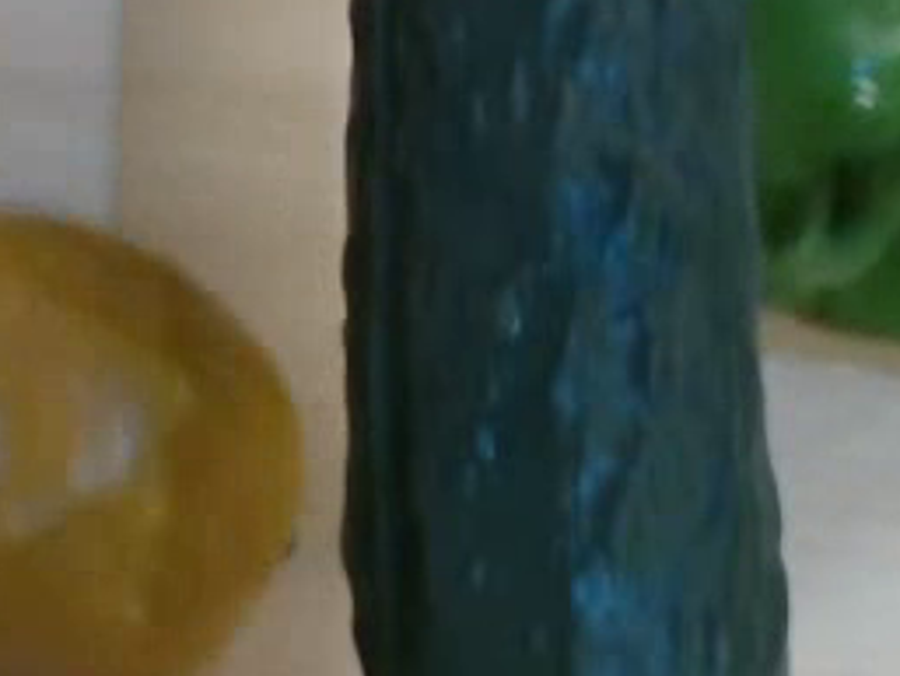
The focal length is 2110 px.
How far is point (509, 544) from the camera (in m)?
0.151
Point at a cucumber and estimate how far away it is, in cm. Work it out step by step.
Pixel: (565, 495)
Endpoints: (353, 399), (759, 376)
Span in pixels = sqrt((759 - 353)**2 + (399 - 376)**2) = 407 px
True span ~ 3.0 cm
Depth = focal length * true span / span in pixels = 2110 * 3.0 / 407 = 15.6 cm
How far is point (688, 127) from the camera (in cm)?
15.6
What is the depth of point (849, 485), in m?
0.318
